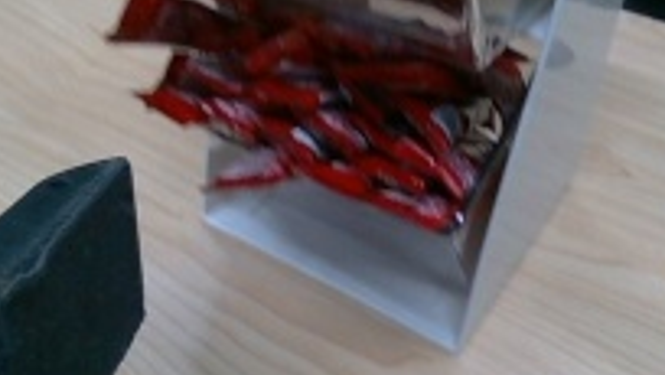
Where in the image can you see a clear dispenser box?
(510, 190)

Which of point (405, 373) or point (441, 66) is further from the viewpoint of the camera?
point (405, 373)

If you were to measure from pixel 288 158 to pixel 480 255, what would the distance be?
81 millimetres

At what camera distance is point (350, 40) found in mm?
210

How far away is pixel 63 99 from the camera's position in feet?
1.361

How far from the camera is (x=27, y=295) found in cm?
6.9

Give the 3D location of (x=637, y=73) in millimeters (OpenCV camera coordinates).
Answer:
(189, -71, 431)

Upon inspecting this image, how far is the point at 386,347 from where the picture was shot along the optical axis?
0.286 metres

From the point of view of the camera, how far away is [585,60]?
0.905 feet

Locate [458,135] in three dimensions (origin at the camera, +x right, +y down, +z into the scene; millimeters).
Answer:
(43, -18, 240)

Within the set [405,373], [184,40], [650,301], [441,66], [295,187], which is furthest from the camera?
[295,187]

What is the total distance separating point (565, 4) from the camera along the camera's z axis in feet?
0.712

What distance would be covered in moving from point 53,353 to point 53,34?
17.41 inches

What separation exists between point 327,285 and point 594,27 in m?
0.152

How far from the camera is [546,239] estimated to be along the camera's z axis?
329 mm

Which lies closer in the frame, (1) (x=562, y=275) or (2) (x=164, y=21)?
(2) (x=164, y=21)

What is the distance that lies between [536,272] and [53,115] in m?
0.276

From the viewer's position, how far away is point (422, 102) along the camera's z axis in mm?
232
